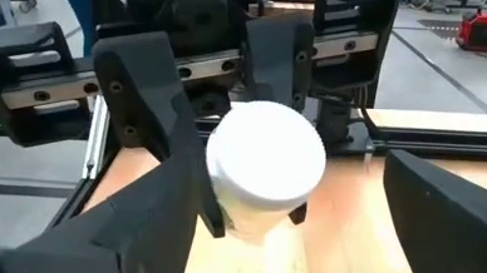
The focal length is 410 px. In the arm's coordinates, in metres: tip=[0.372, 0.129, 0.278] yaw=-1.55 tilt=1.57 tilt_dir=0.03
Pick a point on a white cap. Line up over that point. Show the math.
White cap: at (267, 159)
Where the gripper would land: (294, 171)
Error right in the image: about -0.007 m
Error up in the image: about -0.016 m (as if seen from straight overhead; perspective puts the point's pixel above the landing spot)
Image right, in the arm's axes = (cos(yaw), sin(yaw)) = (cos(-1.55), sin(-1.55)) = (0.021, -1.000)
Image up, in the arm's axes = (-sin(yaw), cos(yaw)) = (1.000, 0.021)
Move = error right * image right + error up * image up = -0.007 * (0.021, -1.000) + (-0.016) * (1.000, 0.021) = (-0.016, 0.007) m
Goal = tip + move = (0.372, 0.129) + (-0.016, 0.007) = (0.356, 0.136) m
Length of the move = sqrt((-0.016)^2 + 0.007^2) = 0.017 m
Lined up to begin with (within 0.02 m)? 0.017 < 0.02, so yes
